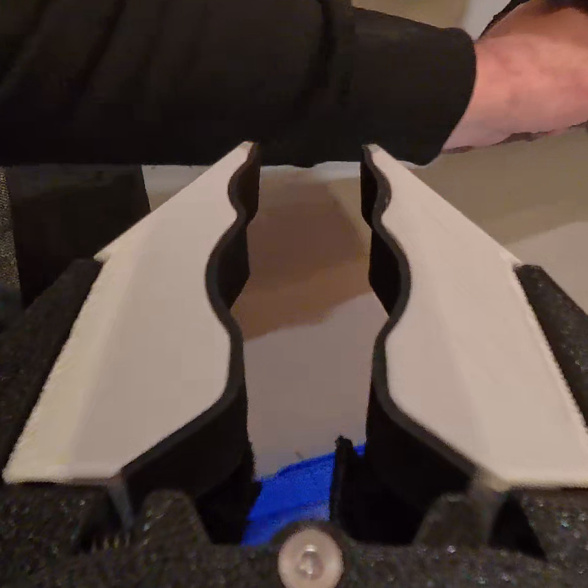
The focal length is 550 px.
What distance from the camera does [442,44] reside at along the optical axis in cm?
24.9

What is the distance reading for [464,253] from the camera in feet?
0.314

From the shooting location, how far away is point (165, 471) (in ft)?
0.229

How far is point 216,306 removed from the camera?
0.087 meters

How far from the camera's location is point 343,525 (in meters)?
0.305

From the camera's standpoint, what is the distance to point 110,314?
0.086m

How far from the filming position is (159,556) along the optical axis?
0.187ft
